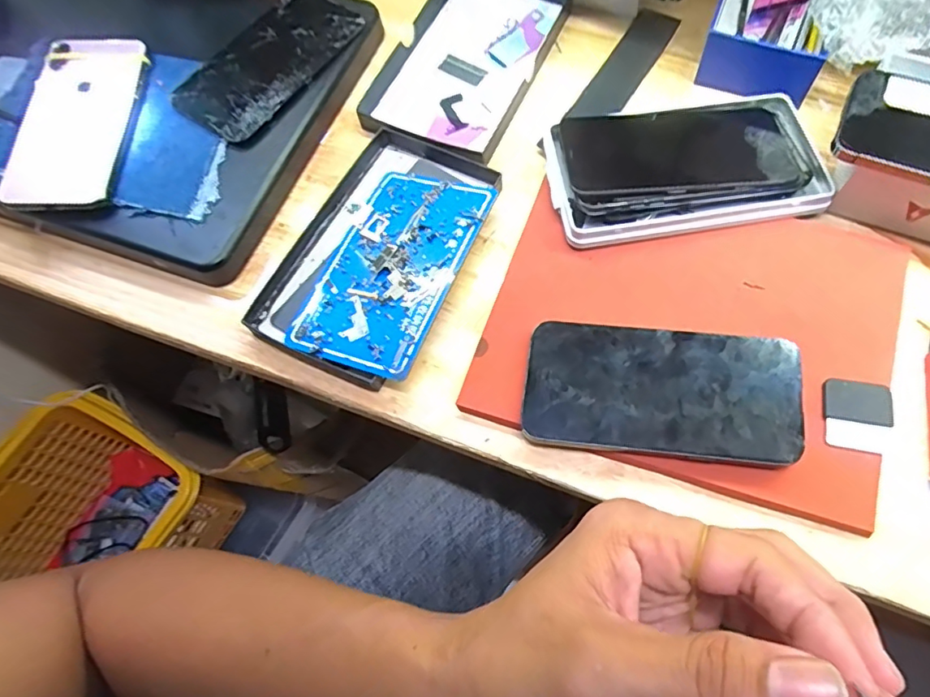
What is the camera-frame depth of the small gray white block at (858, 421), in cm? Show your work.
Edge pixels: (857, 381), (858, 451)
True size parallel to the image plane ≈ 4.1 cm
Size in the image = √((858 - 857)² + (451 - 381)²) = 70 px
Focal length ≈ 530 px
Distance = focal length × true size / size in the image = 530 × 4.1 / 70 = 31.0 cm
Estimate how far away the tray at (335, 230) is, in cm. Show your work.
Edge pixels: (427, 143), (314, 366)
True size parallel to the image plane ≈ 16.6 cm
Size in the image = √((427 - 314)² + (366 - 143)²) = 250 px
Distance = focal length × true size / size in the image = 530 × 16.6 / 250 = 35.2 cm
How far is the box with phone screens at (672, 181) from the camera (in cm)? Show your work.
Edge pixels: (549, 192), (816, 152)
True size parallel to the image plane ≈ 18.7 cm
Size in the image = √((816 - 549)² + (192 - 152)²) = 270 px
Distance = focal length × true size / size in the image = 530 × 18.7 / 270 = 36.7 cm
